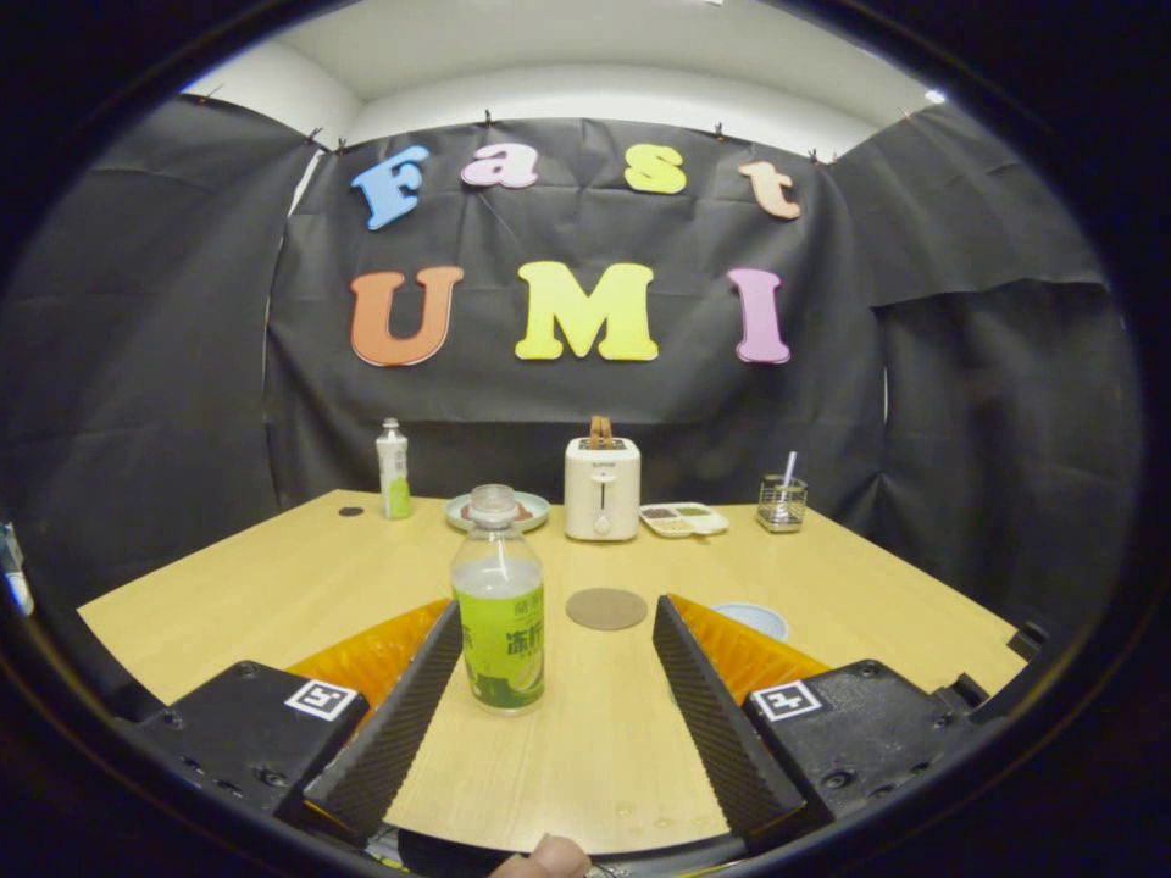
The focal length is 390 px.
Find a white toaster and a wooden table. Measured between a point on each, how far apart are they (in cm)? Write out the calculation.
White toaster: pixel (601, 487), depth ≈ 61.7 cm
Wooden table: pixel (262, 584), depth ≈ 35.9 cm
Difference in the image plane ≈ 46.6 cm
Depth difference = 61.7 - 35.9 = 25.8 cm
Total distance = sqrt(difference in the image plane^2 + depth difference^2) = sqrt(46.6^2 + 25.8^2) = 53.3 cm
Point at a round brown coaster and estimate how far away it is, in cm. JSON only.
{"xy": [605, 606], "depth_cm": 41.3}
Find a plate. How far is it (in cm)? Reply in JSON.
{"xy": [537, 516], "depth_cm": 69.1}
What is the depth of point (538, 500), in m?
0.78
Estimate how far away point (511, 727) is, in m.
0.21
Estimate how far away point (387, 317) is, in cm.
89.1
